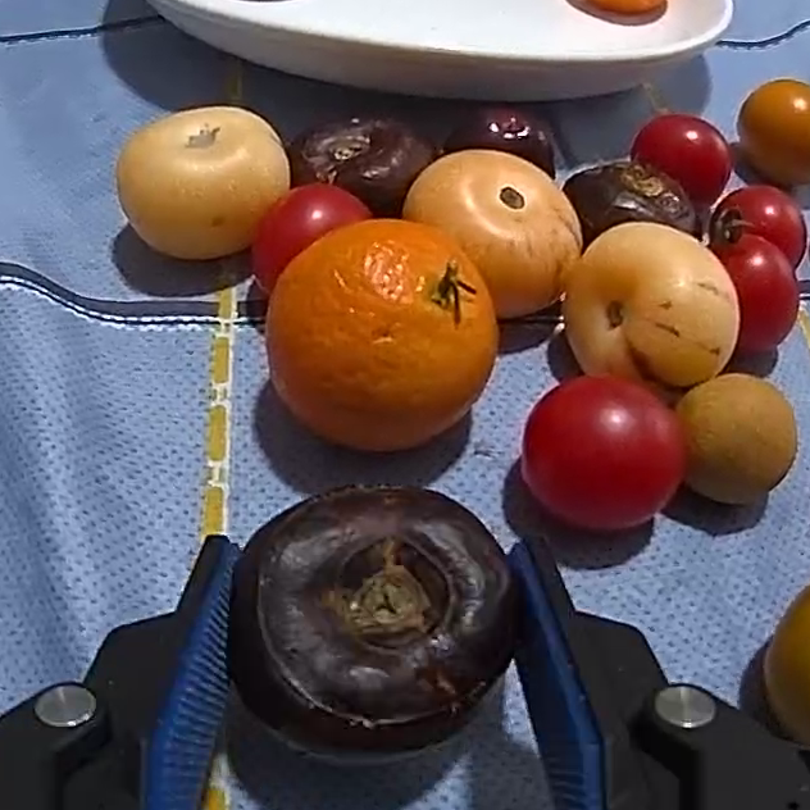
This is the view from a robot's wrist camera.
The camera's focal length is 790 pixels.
Query: Tell me if the orange fruit located at (380, 332) is wider than 0.8 in. True or false?
Result: True.
Query: The small dark fruit located at (372, 632) or the orange fruit located at (380, 332), farther from camera? Answer in a sentence.
Result: Looking at the small dark fruit located at (372, 632) and the orange fruit located at (380, 332), the one further back is the orange fruit.
